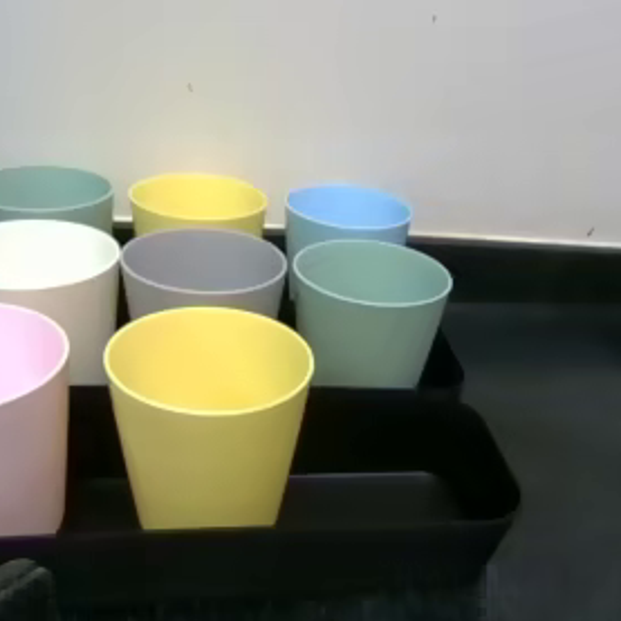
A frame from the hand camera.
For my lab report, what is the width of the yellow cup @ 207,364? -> 6.0 cm.
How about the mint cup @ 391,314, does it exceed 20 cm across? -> No.
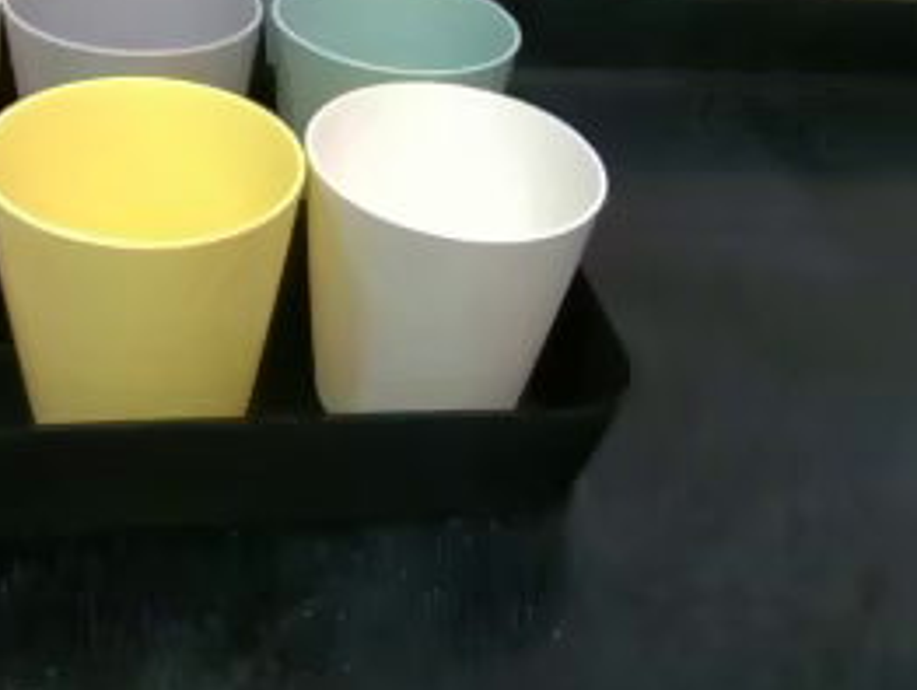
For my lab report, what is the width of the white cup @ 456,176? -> 6.2 cm.
